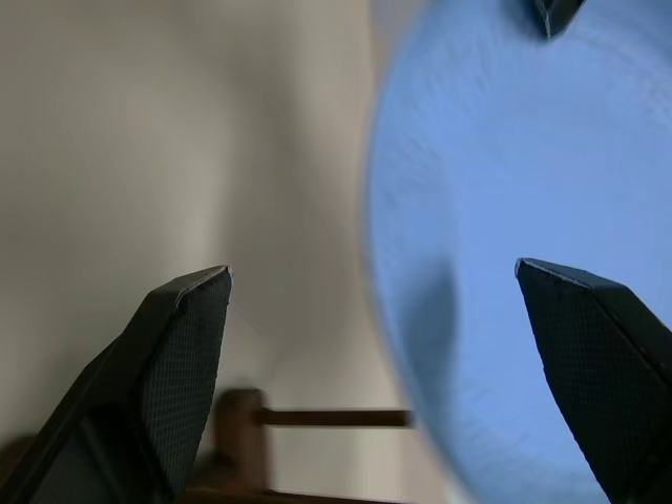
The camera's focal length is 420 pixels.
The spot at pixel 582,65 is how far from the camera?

About 151 mm

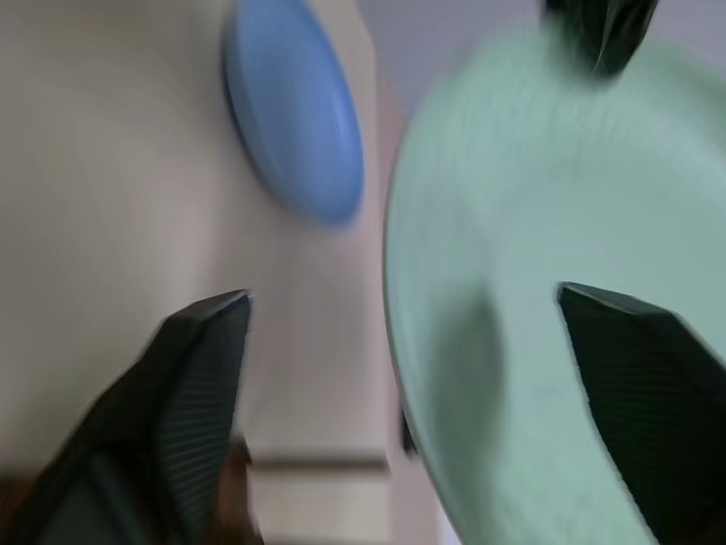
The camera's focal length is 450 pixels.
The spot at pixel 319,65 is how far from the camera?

About 406 mm

